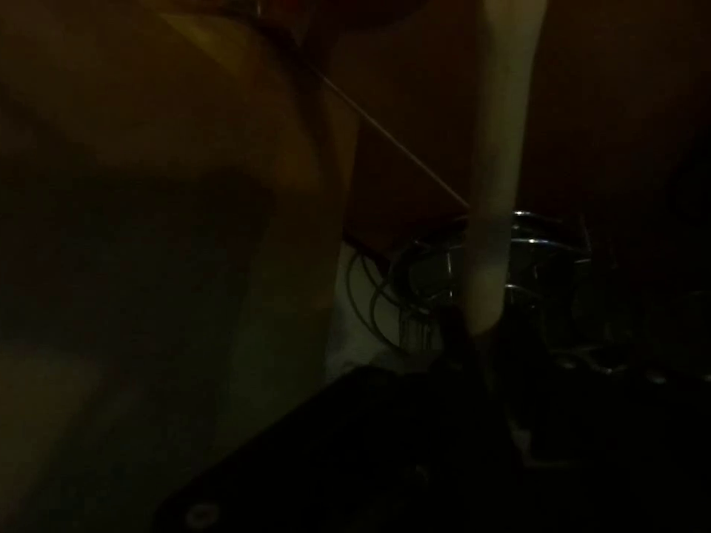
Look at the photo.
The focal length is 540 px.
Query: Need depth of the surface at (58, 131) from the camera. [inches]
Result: Somewhere near 6.6 in.
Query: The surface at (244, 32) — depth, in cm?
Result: Its depth is about 24.0 cm.
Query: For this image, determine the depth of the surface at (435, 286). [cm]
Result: About 38.7 cm from the camera.
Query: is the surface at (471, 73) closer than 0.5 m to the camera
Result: Yes
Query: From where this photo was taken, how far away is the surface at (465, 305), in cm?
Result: Approximately 15.1 cm.
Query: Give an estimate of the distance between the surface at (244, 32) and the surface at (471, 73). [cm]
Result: 10.9 cm
